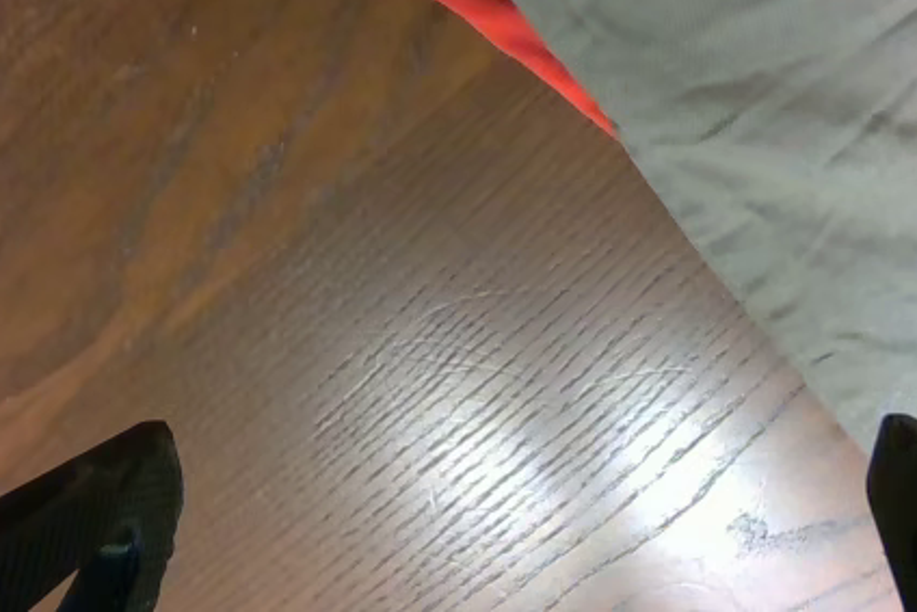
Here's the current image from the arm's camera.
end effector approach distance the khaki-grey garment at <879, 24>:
12.7 cm.
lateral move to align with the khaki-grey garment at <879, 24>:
Right 9.9 cm.
